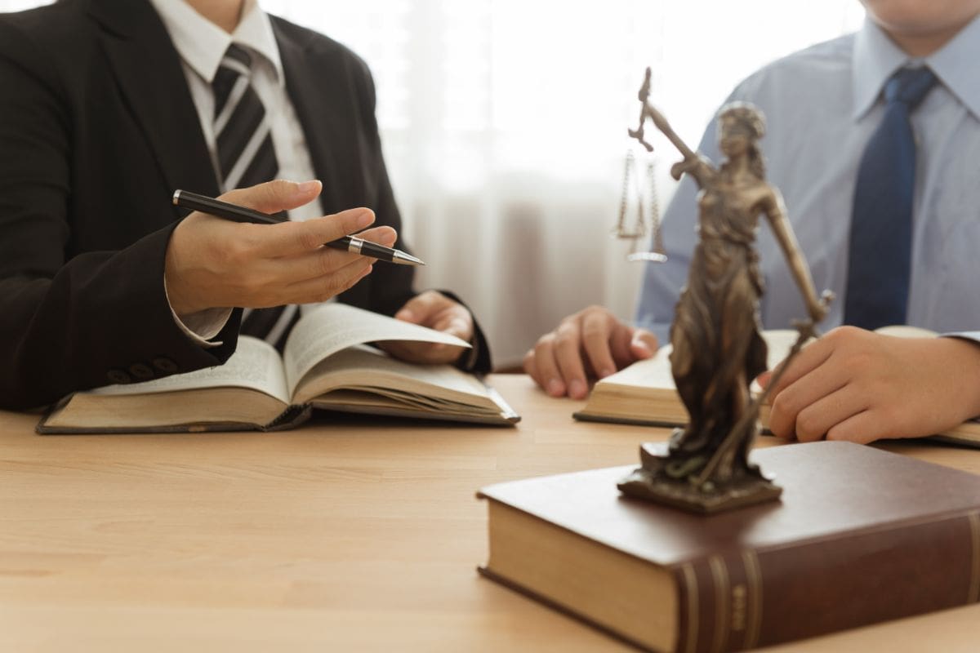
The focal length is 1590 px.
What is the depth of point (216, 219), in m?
0.856
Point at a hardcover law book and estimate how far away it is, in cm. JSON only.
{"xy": [292, 386], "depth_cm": 93.0}
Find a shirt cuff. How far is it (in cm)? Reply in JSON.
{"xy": [200, 322], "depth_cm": 92.0}
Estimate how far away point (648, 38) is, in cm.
161.5
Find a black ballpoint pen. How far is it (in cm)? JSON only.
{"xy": [271, 219], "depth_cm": 85.6}
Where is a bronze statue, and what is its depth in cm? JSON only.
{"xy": [721, 323], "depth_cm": 63.9}
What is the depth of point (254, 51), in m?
1.210
